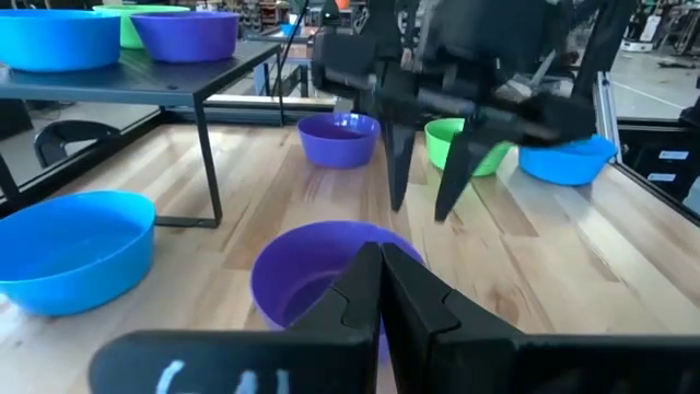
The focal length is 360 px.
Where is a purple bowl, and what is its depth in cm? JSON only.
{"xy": [186, 37], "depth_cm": 37.9}
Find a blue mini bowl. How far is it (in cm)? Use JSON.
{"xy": [567, 164], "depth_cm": 43.4}
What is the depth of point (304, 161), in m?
0.500
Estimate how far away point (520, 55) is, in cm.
17.4
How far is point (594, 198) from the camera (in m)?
0.431
